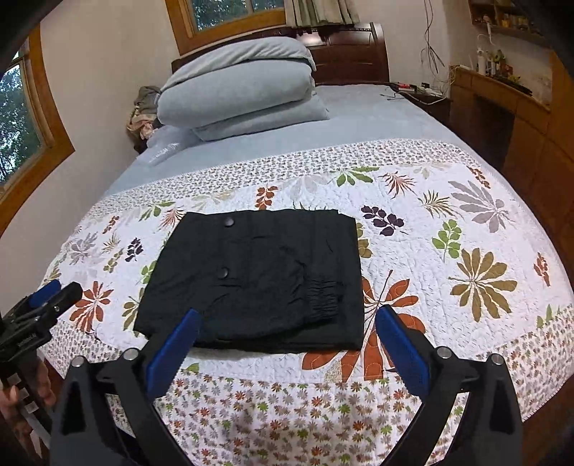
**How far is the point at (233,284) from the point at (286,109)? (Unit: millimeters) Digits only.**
831

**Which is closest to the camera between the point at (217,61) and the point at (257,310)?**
point at (257,310)

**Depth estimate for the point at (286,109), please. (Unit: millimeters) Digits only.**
821

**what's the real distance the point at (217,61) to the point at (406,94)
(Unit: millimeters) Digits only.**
1384

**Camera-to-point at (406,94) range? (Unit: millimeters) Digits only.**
1218

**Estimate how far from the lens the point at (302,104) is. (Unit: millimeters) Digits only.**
812

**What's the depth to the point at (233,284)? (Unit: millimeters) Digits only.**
287

